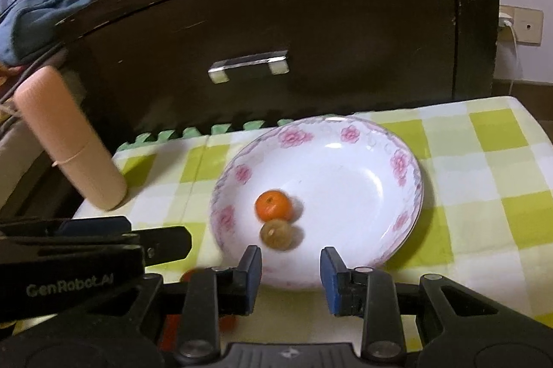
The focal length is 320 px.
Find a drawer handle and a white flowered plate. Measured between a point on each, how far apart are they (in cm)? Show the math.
Drawer handle: at (252, 67), depth ≈ 31.8 cm
White flowered plate: at (352, 181), depth ≈ 28.4 cm
Gap in the image plane ≈ 15.2 cm
Depth gap = 31.8 − 28.4 = 3.4 cm
Straight-line distance = √(gap in the image plane² + depth gap²) = √(15.2² + 3.4²) = 15.6 cm
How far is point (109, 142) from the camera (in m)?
0.462
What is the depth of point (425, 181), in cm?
27.0
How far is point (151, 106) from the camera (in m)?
0.401
